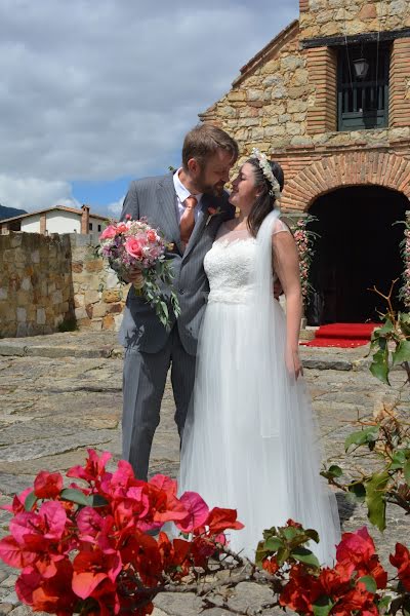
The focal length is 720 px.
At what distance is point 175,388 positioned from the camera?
331 cm

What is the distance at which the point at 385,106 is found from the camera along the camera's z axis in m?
11.9

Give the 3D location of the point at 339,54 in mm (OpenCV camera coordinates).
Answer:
(2289, -4291, 12211)

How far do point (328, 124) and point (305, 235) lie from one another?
190 centimetres

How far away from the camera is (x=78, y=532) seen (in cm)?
113

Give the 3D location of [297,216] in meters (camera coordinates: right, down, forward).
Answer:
(1.56, -1.54, 12.05)

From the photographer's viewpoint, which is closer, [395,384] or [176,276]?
[176,276]

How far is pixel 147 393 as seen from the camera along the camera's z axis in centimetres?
319

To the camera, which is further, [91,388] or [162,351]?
[91,388]

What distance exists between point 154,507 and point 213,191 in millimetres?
2169

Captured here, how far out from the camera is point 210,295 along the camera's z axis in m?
3.17

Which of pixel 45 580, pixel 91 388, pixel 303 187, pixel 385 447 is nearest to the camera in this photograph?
pixel 45 580

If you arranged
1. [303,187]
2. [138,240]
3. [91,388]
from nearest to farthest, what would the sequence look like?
[138,240]
[91,388]
[303,187]

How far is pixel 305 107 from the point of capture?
39.9 ft

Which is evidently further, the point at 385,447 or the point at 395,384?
the point at 395,384

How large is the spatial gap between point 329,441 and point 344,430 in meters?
0.38

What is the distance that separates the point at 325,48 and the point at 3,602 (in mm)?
11220

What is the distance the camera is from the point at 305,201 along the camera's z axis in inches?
474

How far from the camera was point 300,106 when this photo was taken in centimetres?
1219

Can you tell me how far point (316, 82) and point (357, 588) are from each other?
1174 cm

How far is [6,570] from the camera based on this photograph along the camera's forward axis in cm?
274

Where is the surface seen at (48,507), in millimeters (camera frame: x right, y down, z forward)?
(-241, 307, 1106)

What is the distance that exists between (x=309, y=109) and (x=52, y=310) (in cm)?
544
